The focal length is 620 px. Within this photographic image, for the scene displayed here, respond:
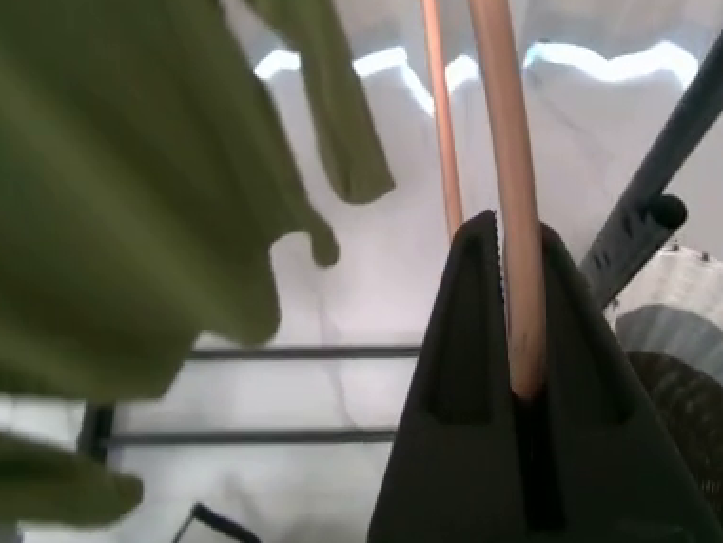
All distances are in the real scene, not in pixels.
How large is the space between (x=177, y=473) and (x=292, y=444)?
0.193m

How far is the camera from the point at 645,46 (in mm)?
1203

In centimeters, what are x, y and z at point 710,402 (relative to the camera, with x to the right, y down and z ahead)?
(53.5, 20.4, 88.2)

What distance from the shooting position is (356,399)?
1088 millimetres

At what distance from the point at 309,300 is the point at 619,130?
0.730m

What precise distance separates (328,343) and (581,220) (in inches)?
21.30

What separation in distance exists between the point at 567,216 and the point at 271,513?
75.6 cm

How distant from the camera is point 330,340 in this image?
3.684 feet

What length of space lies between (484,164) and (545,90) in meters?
0.244

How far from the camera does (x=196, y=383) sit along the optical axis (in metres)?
1.126

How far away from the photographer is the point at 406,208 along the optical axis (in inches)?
47.24

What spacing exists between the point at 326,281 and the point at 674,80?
0.875m

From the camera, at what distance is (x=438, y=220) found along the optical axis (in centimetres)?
117.8

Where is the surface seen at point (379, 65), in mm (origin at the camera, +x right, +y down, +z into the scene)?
(40, -444, 1318)

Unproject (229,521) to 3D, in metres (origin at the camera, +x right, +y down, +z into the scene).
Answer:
(-0.209, 0.401, 1.041)

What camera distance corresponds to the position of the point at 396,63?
4.284ft

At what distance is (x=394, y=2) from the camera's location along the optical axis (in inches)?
45.53

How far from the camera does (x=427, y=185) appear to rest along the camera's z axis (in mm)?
1210
